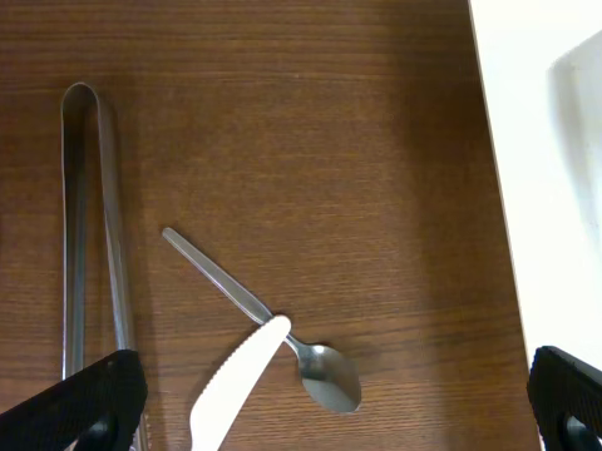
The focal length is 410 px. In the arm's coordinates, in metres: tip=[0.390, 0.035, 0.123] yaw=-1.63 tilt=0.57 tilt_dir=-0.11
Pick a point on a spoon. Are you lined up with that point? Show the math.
Spoon: at (329, 373)
Going straight down, the gripper lands at: (329, 315)
Error right in the image ≈ 0.000 m
Error up in the image ≈ -0.029 m
Image right, in the arm's axes = (cos(yaw), sin(yaw)) = (cos(-1.63), sin(-1.63)) = (-0.059, -0.998)
Image up, in the arm's axes = (-sin(yaw), cos(yaw)) = (0.998, -0.059)
Move = error right · image right + error up · image up = 0.000 · (-0.059, -0.998) + (-0.029) · (0.998, -0.059) = (-0.029, 0.002) m
New position = tip + move = (0.390, 0.035) + (-0.029, 0.002) = (0.361, 0.037) m
Length of the move = √((-0.029)² + 0.002²) = 0.029 m
Lined up (within 0.02 m)? 0.029 ≥ 0.02, so no
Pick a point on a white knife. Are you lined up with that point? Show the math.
White knife: at (220, 401)
Going straight down, the gripper lands at: (329, 315)
Error right in the image ≈ -0.058 m
Error up in the image ≈ -0.047 m
Image right, in the arm's axes = (cos(yaw), sin(yaw)) = (cos(-1.63), sin(-1.63)) = (-0.059, -0.998)
Image up, in the arm's axes = (-sin(yaw), cos(yaw)) = (0.998, -0.059)
Move = error right · image right + error up · image up = -0.058 · (-0.059, -0.998) + (-0.047) · (0.998, -0.059) = (-0.043, 0.061) m
New position = tip + move = (0.390, 0.035) + (-0.043, 0.061) = (0.347, 0.096) m
Length of the move = √((-0.043)² + 0.061²) = 0.075 m
Lined up (within 0.02 m)? 0.075 ≥ 0.02, so no
